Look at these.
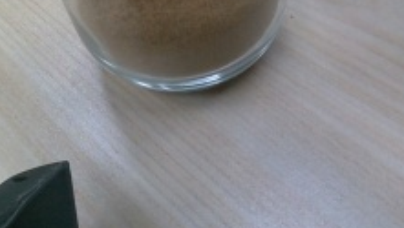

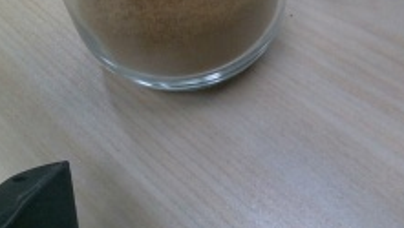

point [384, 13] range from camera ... 17.7 cm
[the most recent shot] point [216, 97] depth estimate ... 16.1 cm
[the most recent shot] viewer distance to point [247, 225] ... 13.3 cm
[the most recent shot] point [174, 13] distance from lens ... 12.6 cm
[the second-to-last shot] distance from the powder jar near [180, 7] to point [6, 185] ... 7.1 cm
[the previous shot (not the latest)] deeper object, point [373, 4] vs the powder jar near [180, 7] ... point [373, 4]
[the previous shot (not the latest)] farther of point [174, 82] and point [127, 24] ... point [174, 82]
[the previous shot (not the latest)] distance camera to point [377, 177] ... 13.8 cm
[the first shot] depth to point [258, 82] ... 16.3 cm
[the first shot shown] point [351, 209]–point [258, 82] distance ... 6.2 cm
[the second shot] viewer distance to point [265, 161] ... 14.5 cm
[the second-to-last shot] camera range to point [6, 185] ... 8.3 cm
